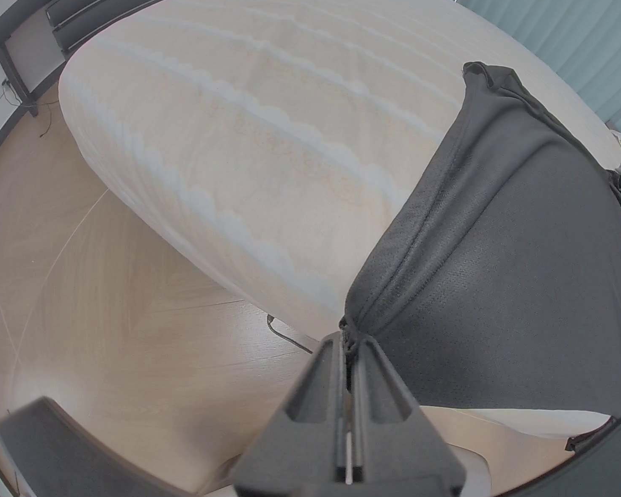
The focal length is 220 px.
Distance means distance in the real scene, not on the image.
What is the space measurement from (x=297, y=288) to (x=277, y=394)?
45.7 cm

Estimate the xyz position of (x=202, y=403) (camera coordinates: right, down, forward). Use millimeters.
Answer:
(-252, 349, 426)

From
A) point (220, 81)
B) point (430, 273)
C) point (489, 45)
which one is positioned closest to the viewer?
point (430, 273)

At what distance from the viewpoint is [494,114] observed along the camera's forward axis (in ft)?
0.498

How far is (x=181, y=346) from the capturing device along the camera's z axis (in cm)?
46.1

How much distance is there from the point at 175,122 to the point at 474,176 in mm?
226

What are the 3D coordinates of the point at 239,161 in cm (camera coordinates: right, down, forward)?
(-4.5, -5.2, 12.7)

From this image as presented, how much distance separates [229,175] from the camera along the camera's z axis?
0.125 m

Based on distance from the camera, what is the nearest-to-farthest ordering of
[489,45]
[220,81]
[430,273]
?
[430,273] < [220,81] < [489,45]

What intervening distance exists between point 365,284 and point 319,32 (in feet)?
0.909

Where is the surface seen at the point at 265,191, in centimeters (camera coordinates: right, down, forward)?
(-2.6, -3.2, 12.3)

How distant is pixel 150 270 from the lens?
1.669ft

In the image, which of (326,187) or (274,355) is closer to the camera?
(326,187)

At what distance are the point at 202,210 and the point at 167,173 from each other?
0.129 feet

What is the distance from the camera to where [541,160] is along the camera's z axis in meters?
0.139

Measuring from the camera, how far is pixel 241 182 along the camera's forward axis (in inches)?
4.89

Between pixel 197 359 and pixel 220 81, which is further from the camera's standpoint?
pixel 197 359

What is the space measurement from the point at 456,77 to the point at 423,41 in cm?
9.8

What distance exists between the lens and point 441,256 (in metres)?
0.118

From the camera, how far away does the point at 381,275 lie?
0.112m

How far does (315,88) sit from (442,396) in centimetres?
24.4

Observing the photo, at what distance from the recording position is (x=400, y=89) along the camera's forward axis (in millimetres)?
159

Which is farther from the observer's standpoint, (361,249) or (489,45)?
(489,45)
